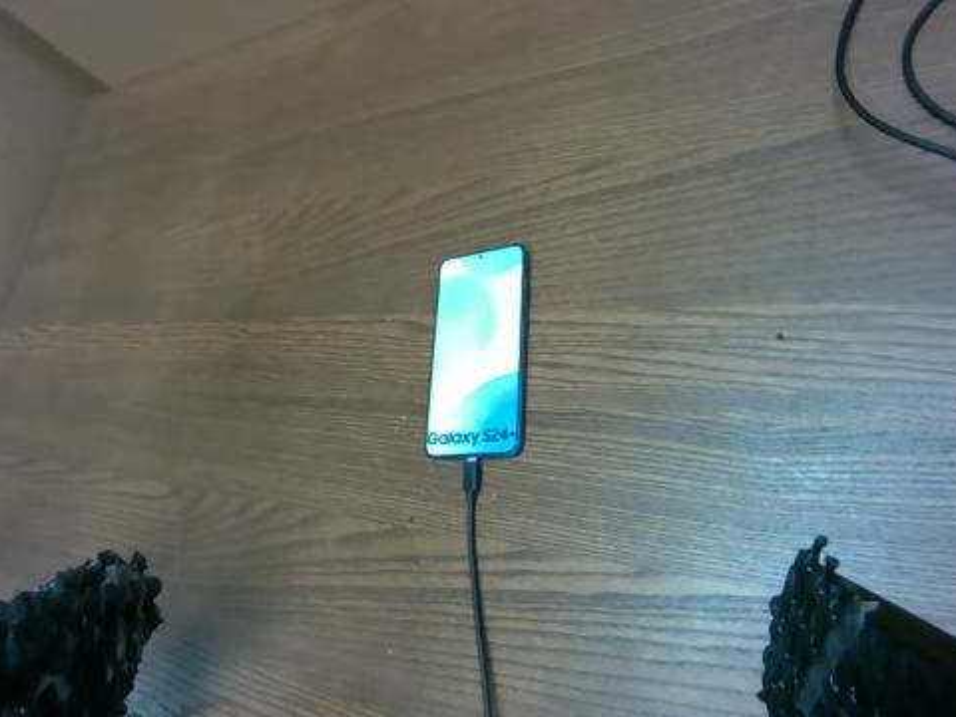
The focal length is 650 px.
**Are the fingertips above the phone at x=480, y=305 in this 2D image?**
No.

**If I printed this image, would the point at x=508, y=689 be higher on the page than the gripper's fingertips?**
No.

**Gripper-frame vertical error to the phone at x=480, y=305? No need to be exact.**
You'd move 4 in down.

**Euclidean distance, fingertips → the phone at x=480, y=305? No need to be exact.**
It's 16 in.

